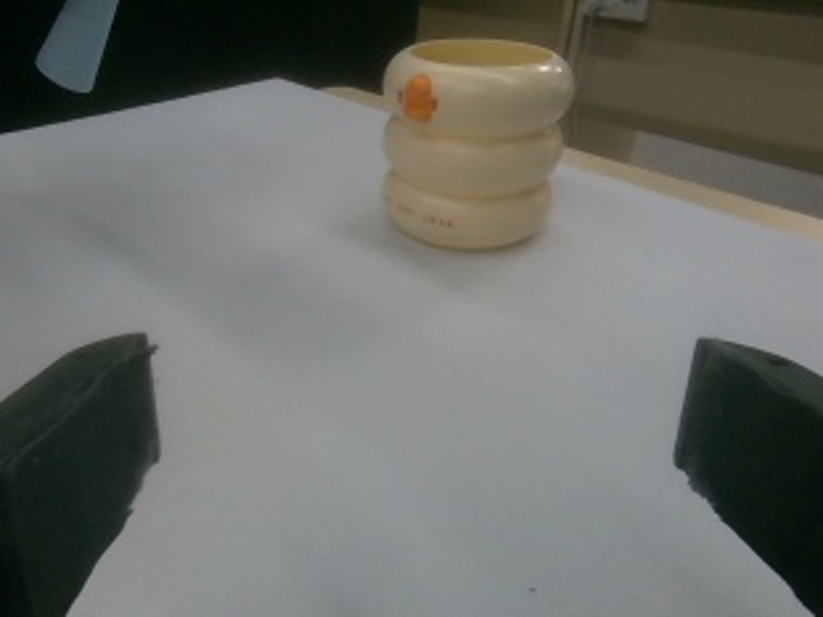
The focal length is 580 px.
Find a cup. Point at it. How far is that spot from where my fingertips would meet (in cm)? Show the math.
Where the fingertips would meet: at (407, 351), depth ≈ 11.2 cm
Cup: at (477, 144), depth ≈ 29.4 cm
Forward = object depth - fingertip depth = 29.4 - 11.2 = 18.2 cm
Right of the fingertips ≈ 5.0 cm
Down from the fingertips ≈ -9.5 cm
Straight-line distance = √(forward² + right² + down²) = √(18.2² + 5.0² + (-9.5)²) = 21.1 cm
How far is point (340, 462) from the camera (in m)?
0.21
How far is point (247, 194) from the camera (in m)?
0.39
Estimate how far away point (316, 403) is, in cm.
23.0
